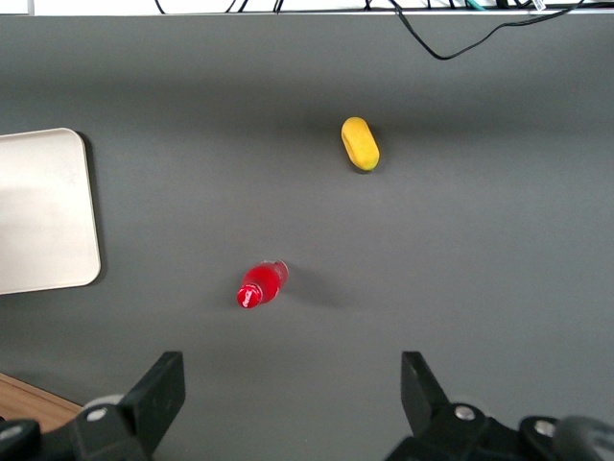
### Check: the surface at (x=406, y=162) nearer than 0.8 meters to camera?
yes

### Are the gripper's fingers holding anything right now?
No, nothing is held between the fingers.

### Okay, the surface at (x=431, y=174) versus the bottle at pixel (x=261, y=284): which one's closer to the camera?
Pretty sure it's the bottle at pixel (x=261, y=284).

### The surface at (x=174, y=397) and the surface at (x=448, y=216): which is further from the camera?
The surface at (x=448, y=216) lies farther out.

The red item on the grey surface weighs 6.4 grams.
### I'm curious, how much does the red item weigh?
6.4 grams

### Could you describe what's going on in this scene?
A robot's black gripper fingers reach in from the bottom over a plain grey surface. A small red bottle and a rounded yellow object lie apart on it, with a pale flat panel with rounded corners at the left. Dark cables run along the top edge, and a bit of wood-like material shows at the lower left.

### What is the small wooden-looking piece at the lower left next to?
A black gripper finger

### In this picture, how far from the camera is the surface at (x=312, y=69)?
It's 0.615 meters away.

